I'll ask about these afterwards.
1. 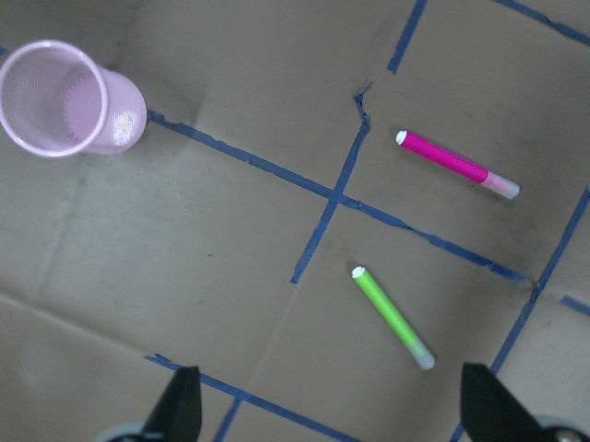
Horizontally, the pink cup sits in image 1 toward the left.
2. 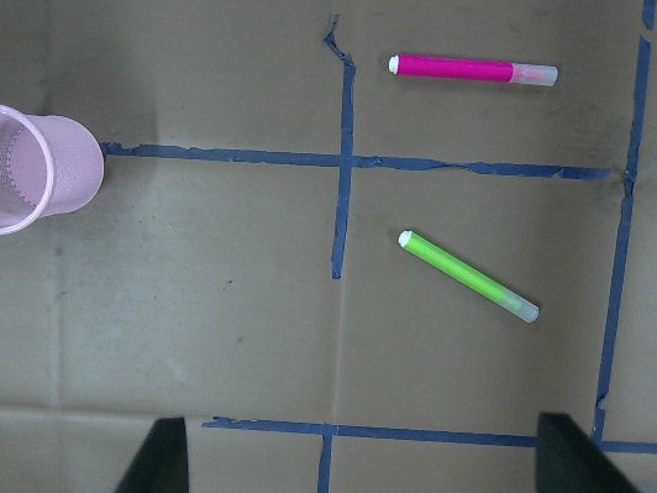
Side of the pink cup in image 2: left.
